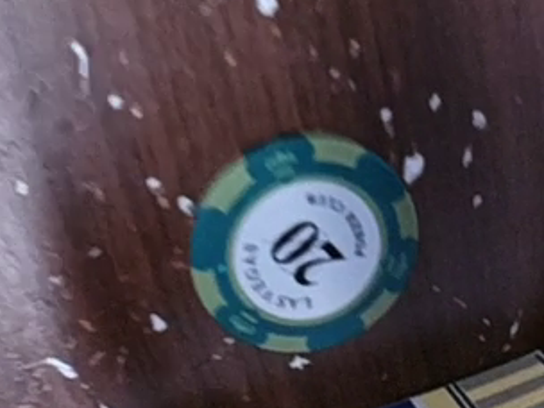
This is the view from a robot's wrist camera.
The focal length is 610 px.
Q1. The spot at pixel 278,58 is how far from the camera?
A1. 3.8 inches

Q2. The spot at pixel 25,306 is how far from the camera?
A2. 4.0 inches

Q3. The spot at pixel 421,303 is how far from the camera?
A3. 4.7 inches

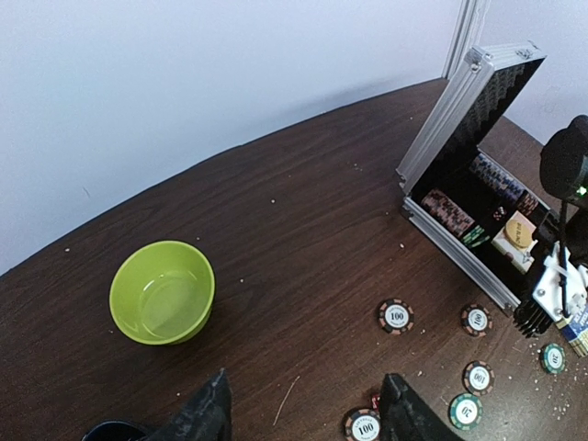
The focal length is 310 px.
Q4. The spot at pixel 92,220 is how far from the camera?
A4. 15.2 inches

Q5. The spot at pixel 377,215 is how far from the camera?
A5. 16.0 inches

Q6. The spot at pixel 283,256 is how far from the camera?
A6. 14.3 inches

